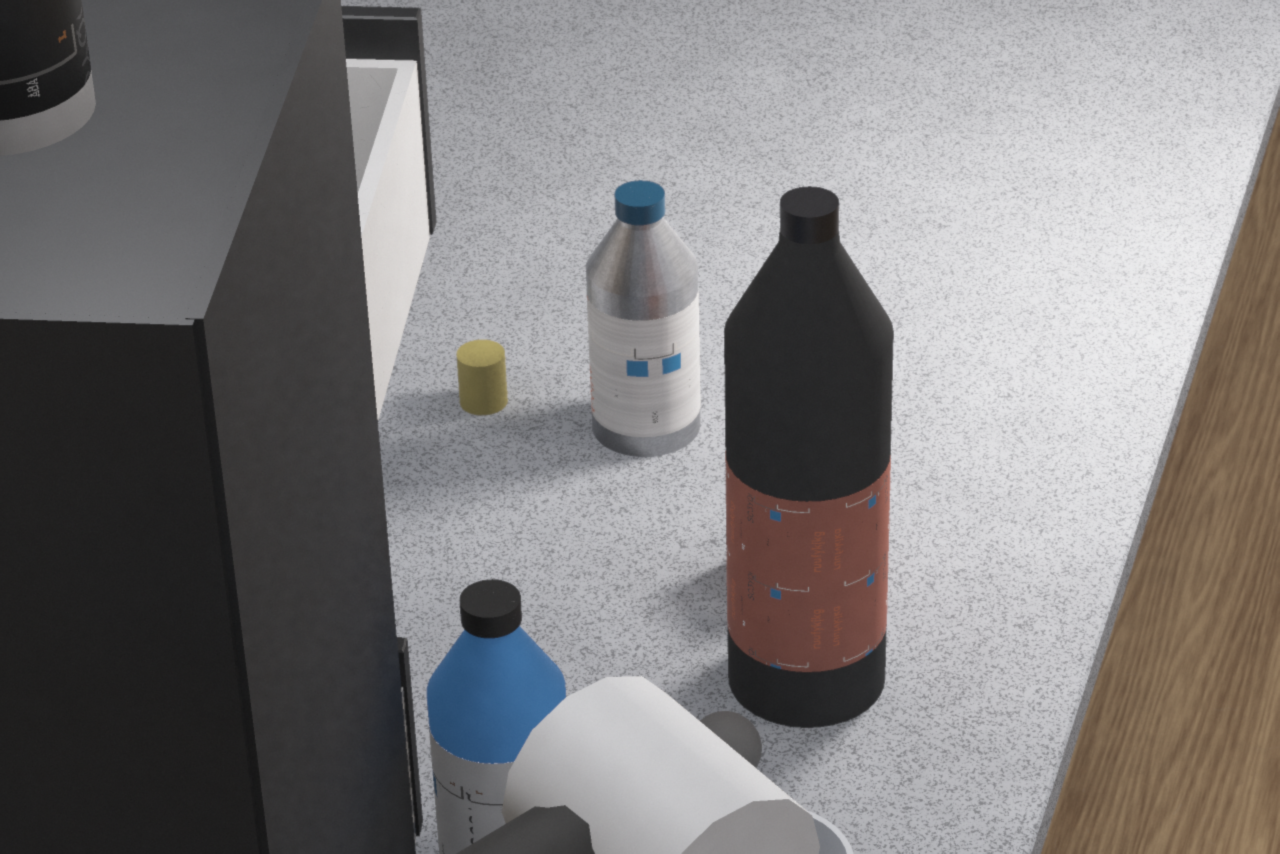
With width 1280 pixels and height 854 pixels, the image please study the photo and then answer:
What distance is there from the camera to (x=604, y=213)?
2.226 m

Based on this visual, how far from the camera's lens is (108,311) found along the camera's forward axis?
44.71 inches

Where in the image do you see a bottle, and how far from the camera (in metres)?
(484, 711), 1.586 metres

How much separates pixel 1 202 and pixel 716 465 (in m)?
0.844

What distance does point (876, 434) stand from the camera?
1690 mm

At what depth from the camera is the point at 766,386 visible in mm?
1661

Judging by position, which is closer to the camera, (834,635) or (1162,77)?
(834,635)

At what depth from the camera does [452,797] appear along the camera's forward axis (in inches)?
63.87

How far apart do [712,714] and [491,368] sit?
0.360 meters

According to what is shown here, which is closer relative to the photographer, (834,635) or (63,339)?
(63,339)

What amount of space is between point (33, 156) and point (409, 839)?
51.1 cm

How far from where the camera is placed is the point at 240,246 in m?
1.184

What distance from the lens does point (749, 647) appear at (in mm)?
1770

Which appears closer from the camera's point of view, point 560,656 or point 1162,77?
point 560,656

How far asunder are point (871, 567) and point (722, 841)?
62.3 cm

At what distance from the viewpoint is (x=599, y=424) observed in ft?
6.561

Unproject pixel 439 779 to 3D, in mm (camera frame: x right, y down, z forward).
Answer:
(-100, 176, 1626)

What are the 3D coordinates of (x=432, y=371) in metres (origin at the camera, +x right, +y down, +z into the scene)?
(-0.132, -0.035, 2.076)
